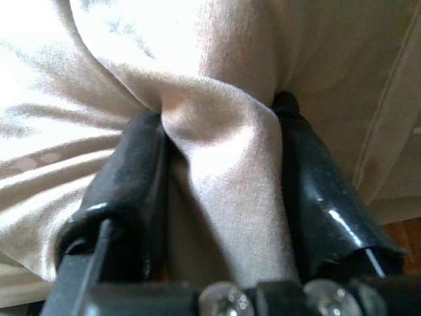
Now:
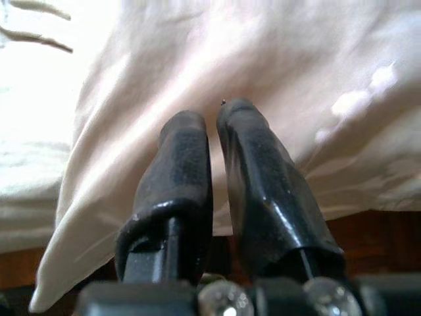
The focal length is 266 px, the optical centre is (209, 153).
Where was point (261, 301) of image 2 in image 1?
on the gripper
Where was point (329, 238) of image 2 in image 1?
on the gripper
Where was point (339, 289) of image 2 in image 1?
on the gripper
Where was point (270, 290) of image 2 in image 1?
on the gripper
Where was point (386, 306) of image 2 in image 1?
on the gripper
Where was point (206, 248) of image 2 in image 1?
on the gripper
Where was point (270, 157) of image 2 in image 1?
on the gripper
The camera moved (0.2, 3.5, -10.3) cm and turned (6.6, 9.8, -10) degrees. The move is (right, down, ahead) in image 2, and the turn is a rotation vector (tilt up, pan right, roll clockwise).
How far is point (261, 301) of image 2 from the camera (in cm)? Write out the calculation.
Same point in image 1: it moves with the camera, so can't triangulate
Estimated depth ≈ 5.1 cm
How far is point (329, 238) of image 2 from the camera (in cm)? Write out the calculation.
Same point in image 1: it moves with the camera, so can't triangulate
Estimated depth ≈ 6.5 cm
